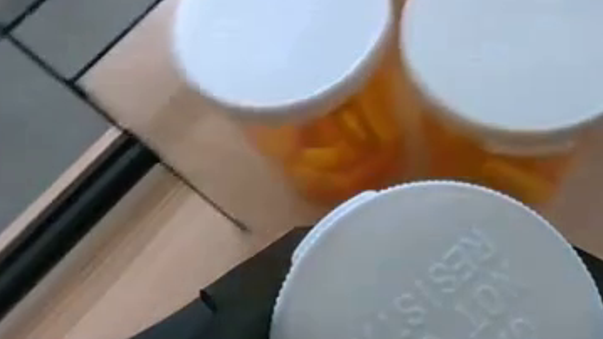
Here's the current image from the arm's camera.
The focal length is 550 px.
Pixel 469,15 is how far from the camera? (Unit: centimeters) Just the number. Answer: 9.9
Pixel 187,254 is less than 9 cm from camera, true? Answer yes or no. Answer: no
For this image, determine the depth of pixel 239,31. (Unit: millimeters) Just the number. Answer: 110
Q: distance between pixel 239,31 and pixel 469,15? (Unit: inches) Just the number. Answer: 1.8
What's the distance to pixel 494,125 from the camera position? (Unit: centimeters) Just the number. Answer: 8.9
